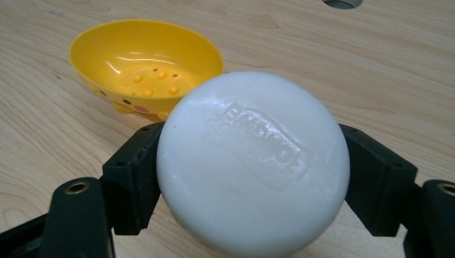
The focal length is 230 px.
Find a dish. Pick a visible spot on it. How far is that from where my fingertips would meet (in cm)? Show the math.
Where the fingertips would meet: at (245, 142), depth ≈ 11.2 cm
Dish: at (145, 67), depth ≈ 20.6 cm
Forward = object depth − fingertip depth = 20.6 − 11.2 = 9.4 cm
Right of the fingertips ≈ -8.1 cm
Down from the fingertips ≈ -6.1 cm
Distance = √(forward² + right² + down²) = √(9.4² + (-8.1)² + (-6.1)²) = 13.8 cm
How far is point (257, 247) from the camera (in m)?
0.064
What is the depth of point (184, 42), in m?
0.190
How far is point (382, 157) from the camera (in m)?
0.070
